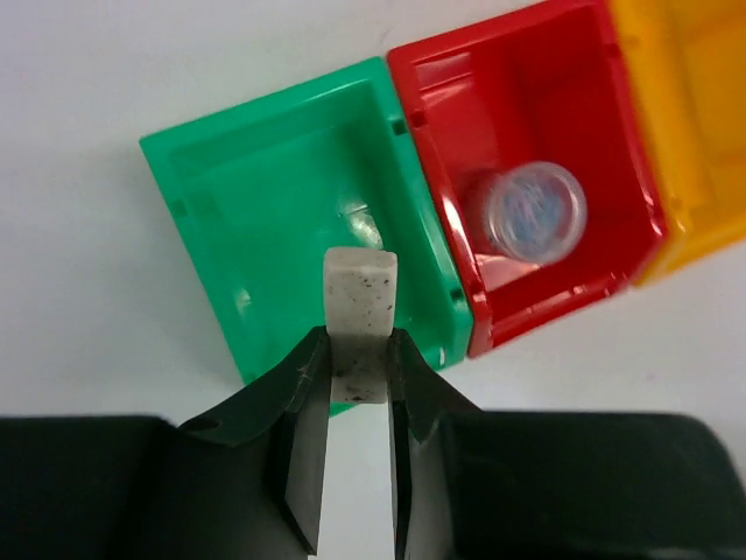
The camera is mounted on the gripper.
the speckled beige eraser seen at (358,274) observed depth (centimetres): 12.0
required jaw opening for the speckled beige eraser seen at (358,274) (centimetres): 1.9
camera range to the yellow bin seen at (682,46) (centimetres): 31.3
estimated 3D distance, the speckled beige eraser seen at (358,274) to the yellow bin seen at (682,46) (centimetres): 33.3
